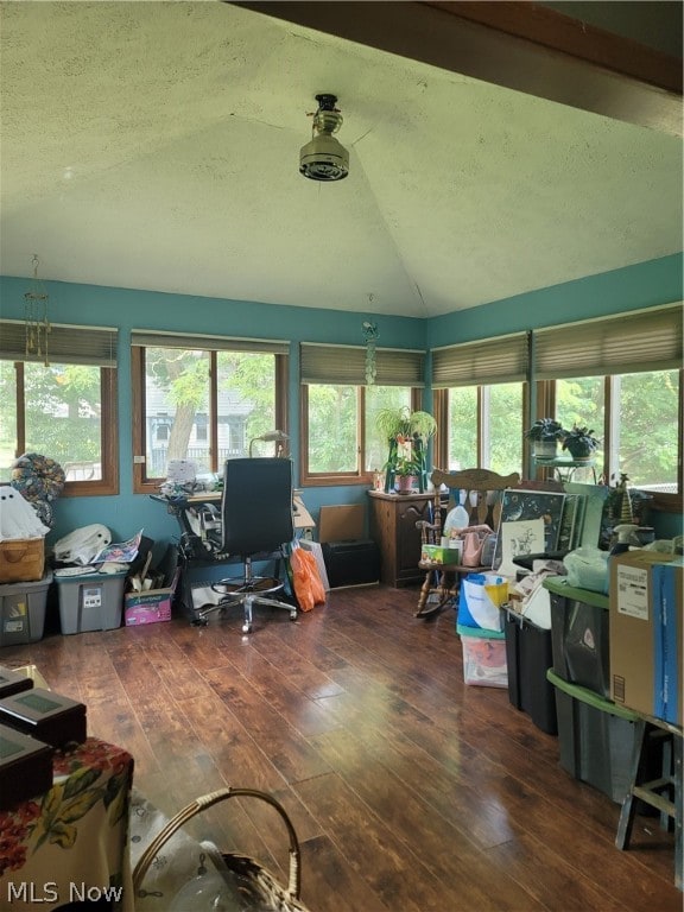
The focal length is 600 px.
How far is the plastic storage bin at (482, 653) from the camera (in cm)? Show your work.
Edges: (482, 629), (483, 687)
Real size ~ 29.8 cm
Size in the image = sqrt((483 - 482)**2 + (687 - 629)**2) = 58 px
Depth = focal length * real size / size in the image = 600 * 29.8 / 58 = 308.3 cm
